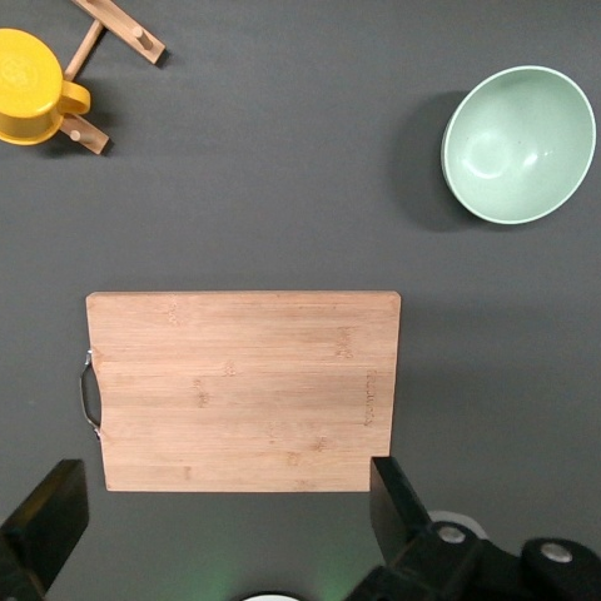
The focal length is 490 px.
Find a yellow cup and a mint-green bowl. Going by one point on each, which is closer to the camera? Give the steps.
Yellow cup: pixel (18, 84), depth ≈ 36.8 cm
Mint-green bowl: pixel (518, 143), depth ≈ 46.5 cm
Comparison: 36.8 < 46.5
Answer: yellow cup
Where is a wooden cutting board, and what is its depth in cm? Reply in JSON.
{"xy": [246, 390], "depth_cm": 53.5}
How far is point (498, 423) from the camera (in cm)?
55.6
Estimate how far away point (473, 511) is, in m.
0.59
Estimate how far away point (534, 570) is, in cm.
9.4
